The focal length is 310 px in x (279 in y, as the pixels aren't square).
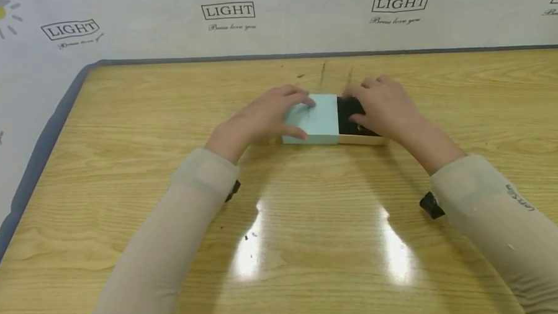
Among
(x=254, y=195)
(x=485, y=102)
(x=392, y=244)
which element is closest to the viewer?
(x=392, y=244)

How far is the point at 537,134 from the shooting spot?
50.6 centimetres

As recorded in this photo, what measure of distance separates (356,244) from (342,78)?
1.104 feet

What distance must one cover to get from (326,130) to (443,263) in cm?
25.7

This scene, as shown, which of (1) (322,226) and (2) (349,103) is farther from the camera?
(2) (349,103)

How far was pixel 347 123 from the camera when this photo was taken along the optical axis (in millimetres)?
502

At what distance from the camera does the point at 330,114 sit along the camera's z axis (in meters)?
0.509

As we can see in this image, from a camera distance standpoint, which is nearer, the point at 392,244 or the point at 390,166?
the point at 392,244

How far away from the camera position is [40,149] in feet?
1.763

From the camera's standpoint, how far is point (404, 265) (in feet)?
1.404

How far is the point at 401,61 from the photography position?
0.599 metres

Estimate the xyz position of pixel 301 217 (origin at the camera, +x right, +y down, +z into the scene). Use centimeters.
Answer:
(3.2, 9.8, 46.4)

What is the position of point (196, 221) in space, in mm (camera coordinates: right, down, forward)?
(-89, 76, 338)

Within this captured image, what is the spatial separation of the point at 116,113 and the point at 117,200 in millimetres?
194

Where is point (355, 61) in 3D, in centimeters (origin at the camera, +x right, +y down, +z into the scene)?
(15.1, -20.8, 60.5)

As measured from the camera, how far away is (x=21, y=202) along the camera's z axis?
49.0 centimetres

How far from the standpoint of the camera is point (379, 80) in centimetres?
47.5

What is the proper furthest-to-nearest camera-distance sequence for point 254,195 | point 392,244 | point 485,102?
point 485,102, point 254,195, point 392,244

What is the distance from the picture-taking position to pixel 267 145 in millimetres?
527

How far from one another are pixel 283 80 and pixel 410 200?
1.057 feet

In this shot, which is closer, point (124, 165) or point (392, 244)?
point (392, 244)

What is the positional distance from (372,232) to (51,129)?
0.587 meters

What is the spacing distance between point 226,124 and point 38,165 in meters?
0.368
